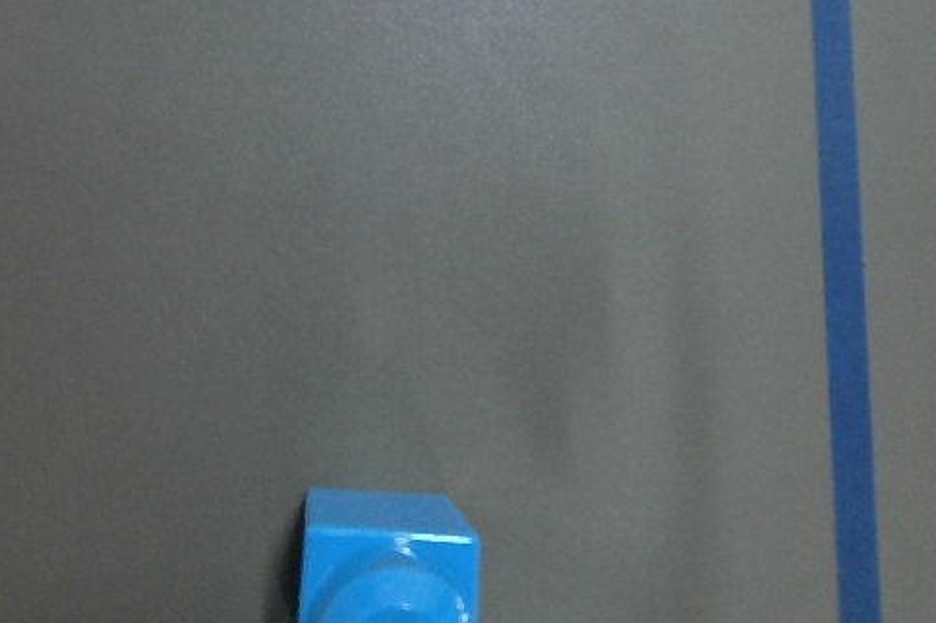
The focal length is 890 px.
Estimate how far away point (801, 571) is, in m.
0.200
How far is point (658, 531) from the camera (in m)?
0.199
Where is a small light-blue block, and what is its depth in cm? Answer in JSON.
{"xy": [389, 560], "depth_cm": 15.3}
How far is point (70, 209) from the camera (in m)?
0.199
